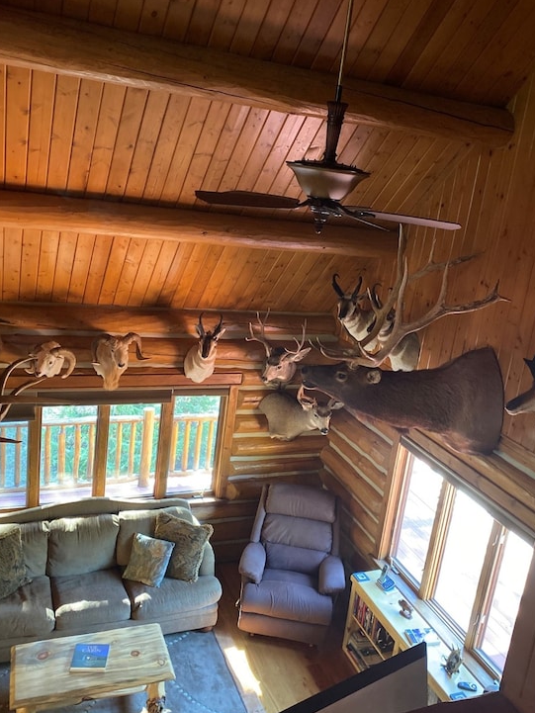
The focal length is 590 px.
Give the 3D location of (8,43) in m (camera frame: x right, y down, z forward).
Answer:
(-1.41, -1.71, 3.21)

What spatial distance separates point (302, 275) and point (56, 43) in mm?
3417

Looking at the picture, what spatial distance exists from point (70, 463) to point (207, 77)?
14.7 feet

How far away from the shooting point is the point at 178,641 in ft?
18.9

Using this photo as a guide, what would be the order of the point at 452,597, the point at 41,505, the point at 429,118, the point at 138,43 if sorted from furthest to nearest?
1. the point at 41,505
2. the point at 452,597
3. the point at 429,118
4. the point at 138,43

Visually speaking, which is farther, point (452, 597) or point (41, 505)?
point (41, 505)

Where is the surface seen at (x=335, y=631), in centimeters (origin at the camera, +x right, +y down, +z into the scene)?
(70, 281, 605)

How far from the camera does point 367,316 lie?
17.5 ft

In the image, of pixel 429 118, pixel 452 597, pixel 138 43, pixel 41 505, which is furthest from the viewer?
pixel 41 505

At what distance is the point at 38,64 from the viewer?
3323mm

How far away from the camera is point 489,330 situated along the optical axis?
15.1 ft

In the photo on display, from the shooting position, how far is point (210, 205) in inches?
196

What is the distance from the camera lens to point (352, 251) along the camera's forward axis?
5.57 m

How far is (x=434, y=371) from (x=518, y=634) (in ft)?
11.9

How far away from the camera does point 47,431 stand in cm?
635

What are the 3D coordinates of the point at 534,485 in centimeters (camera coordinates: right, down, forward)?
(185, 89, 409)

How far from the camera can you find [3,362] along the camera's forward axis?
5742 mm

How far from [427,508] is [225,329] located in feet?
8.88

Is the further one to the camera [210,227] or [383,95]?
[210,227]

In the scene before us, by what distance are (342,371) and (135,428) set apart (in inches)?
117

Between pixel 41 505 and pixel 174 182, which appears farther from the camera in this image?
pixel 41 505

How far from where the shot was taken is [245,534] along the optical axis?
717 cm

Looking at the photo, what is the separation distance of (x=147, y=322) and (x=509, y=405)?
365 centimetres
